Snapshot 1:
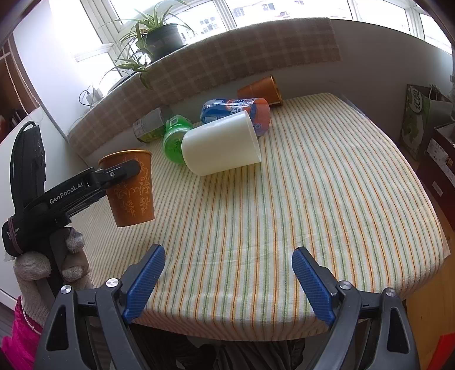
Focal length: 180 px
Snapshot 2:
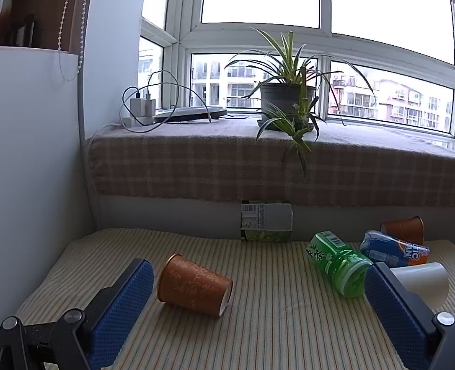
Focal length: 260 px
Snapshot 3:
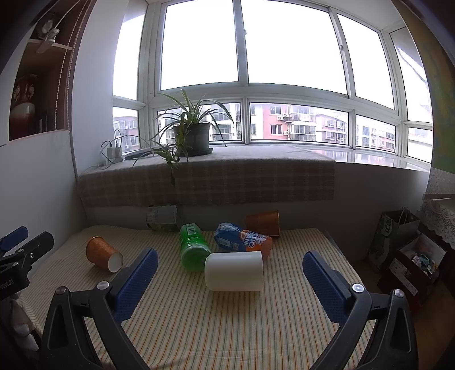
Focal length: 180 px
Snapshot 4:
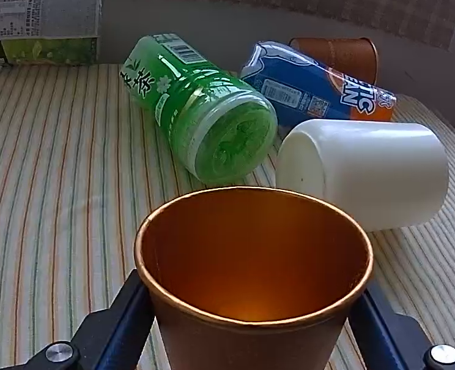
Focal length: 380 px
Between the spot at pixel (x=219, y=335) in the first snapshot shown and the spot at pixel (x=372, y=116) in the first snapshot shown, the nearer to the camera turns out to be the spot at pixel (x=219, y=335) in the first snapshot shown.
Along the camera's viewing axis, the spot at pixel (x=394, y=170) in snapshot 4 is 20.0 cm out.
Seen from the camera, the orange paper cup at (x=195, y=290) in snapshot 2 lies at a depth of 29.5 cm.
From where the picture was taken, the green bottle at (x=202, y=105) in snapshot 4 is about 21.1 cm away.
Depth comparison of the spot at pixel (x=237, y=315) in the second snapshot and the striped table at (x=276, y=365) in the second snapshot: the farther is the spot at pixel (x=237, y=315) in the second snapshot.
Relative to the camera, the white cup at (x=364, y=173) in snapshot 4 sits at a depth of 19.4 cm.
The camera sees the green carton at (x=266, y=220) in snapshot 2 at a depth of 46.4 cm.
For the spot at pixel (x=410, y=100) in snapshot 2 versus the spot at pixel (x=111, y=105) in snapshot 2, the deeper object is the spot at pixel (x=410, y=100) in snapshot 2.
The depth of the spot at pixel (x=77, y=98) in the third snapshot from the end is 49.9 cm.
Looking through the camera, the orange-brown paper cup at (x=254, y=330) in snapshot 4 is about 7.9 cm away.
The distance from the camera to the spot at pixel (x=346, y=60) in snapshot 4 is 35.5 cm.
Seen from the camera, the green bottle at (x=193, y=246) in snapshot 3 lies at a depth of 32.5 cm.
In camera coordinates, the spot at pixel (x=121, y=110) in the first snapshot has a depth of 44.6 cm.
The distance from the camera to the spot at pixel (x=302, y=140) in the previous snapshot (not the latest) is 123.2 cm.
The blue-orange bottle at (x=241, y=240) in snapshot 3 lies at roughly 36.0 cm from the camera.
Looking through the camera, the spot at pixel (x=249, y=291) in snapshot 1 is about 14.4 cm away.
